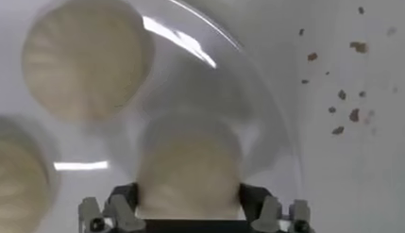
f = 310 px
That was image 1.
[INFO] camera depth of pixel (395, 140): 27.9 cm
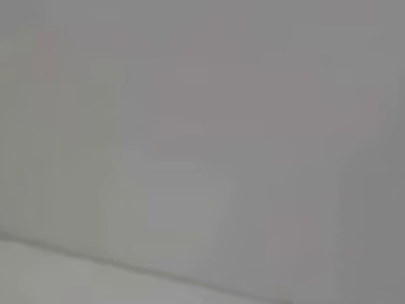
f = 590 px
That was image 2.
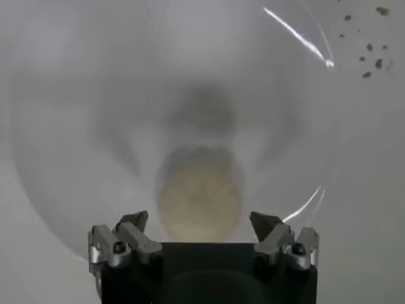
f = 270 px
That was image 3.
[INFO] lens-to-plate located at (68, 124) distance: 25.6 cm
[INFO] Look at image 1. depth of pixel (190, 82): 23.4 cm
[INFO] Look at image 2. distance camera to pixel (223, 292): 61.4 cm
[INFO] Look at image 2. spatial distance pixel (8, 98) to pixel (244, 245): 29.9 cm
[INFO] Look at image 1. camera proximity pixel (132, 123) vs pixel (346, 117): pixel (132, 123)
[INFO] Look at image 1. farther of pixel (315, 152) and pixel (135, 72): pixel (315, 152)
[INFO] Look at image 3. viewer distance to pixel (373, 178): 31.3 cm
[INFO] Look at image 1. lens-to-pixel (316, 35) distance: 26.2 cm
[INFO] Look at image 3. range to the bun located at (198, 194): 28.0 cm
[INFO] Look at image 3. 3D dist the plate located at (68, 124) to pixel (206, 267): 19.6 cm
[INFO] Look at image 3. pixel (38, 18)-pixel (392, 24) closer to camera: pixel (38, 18)
